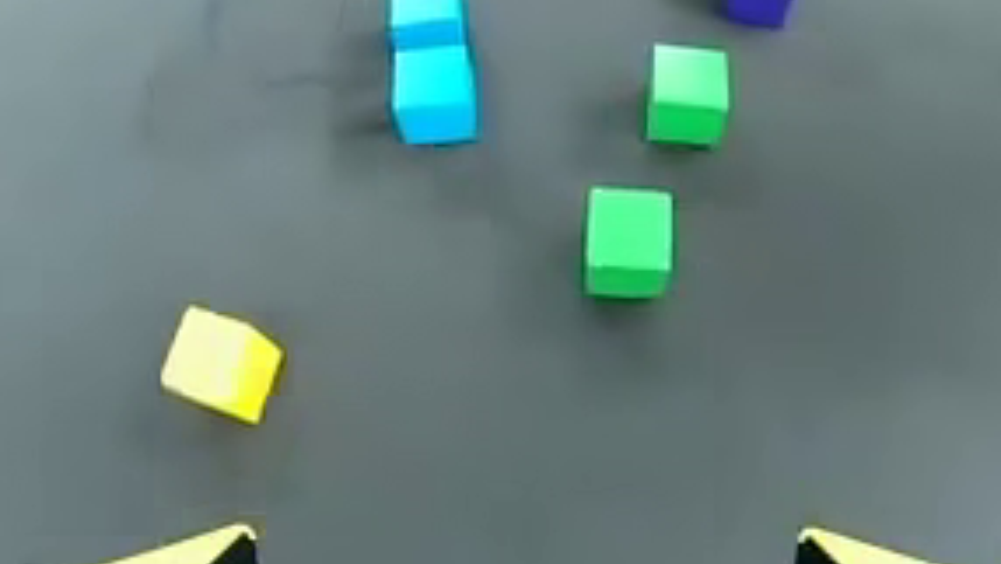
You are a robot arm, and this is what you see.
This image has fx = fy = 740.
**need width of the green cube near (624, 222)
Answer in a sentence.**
I'd say 3.1 centimeters.

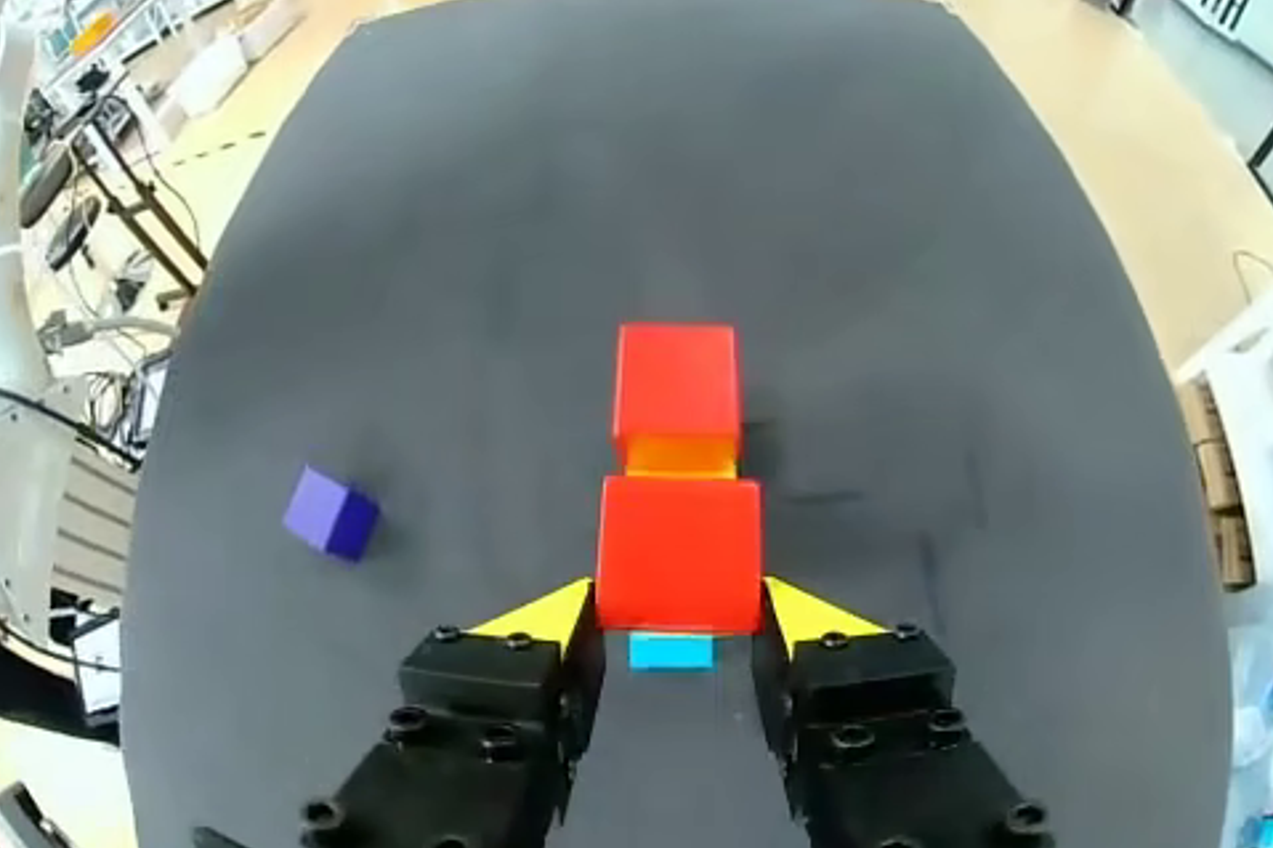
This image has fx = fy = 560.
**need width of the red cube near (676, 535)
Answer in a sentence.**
I'd say 2.9 centimeters.

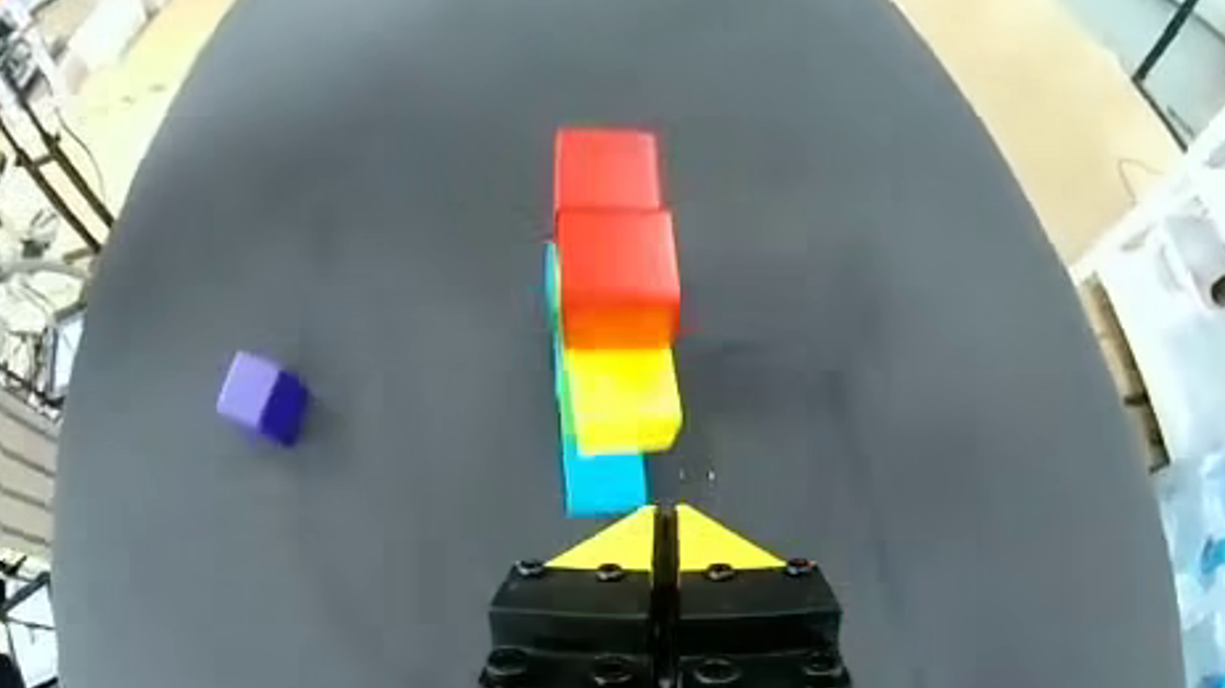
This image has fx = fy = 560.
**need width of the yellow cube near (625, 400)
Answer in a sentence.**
I'd say 3.0 centimeters.

